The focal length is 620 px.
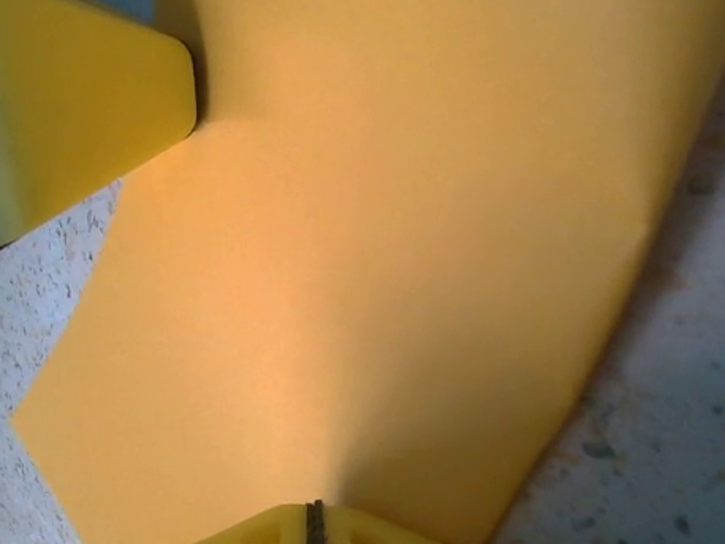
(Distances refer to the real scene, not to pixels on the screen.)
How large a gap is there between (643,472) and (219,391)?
7.4 cm

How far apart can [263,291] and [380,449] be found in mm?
31

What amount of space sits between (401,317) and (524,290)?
0.058ft

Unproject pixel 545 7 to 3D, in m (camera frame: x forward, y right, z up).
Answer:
(0.064, 0.018, 0.026)

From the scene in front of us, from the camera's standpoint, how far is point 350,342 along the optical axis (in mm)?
86

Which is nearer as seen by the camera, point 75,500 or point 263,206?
point 263,206

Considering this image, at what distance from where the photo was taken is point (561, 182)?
0.065 m

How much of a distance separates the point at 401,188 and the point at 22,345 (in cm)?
16.7

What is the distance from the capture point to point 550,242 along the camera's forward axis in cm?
6.6

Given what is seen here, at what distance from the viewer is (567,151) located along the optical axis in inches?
2.51

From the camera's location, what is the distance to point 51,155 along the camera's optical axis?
8.2cm

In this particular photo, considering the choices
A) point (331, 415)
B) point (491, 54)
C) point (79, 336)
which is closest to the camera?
point (491, 54)

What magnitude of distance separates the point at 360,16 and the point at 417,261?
3.2cm

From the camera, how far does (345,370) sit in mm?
88

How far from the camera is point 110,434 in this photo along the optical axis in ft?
0.491

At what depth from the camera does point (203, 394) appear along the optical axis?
11.6 centimetres

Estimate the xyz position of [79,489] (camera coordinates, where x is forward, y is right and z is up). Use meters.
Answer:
(0.171, -0.083, -0.064)

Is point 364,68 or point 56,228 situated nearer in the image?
point 364,68

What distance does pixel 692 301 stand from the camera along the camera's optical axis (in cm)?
5.8

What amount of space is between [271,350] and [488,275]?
4.2 centimetres

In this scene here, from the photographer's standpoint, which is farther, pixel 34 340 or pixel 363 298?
pixel 34 340

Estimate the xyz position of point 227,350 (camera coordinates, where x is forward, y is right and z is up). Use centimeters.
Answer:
(10.8, -2.4, -1.4)

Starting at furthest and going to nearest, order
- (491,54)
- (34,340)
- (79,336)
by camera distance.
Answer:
(34,340) → (79,336) → (491,54)
